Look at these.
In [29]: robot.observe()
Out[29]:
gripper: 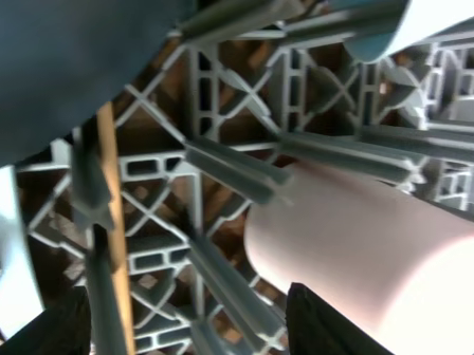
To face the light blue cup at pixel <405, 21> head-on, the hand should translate 57 mm to the right and 74 mm up.
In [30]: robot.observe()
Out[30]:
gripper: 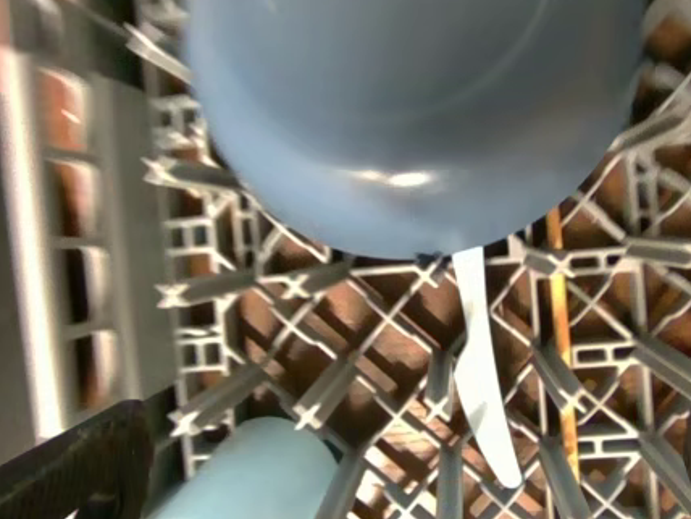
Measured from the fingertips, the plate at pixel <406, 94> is 128 mm away.
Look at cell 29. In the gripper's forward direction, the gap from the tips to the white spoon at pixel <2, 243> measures 44 mm.
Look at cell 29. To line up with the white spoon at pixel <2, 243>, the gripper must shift left.
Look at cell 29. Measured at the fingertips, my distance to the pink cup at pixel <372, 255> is 69 mm.
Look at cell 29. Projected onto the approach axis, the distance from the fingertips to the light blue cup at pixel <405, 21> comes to 29 mm.
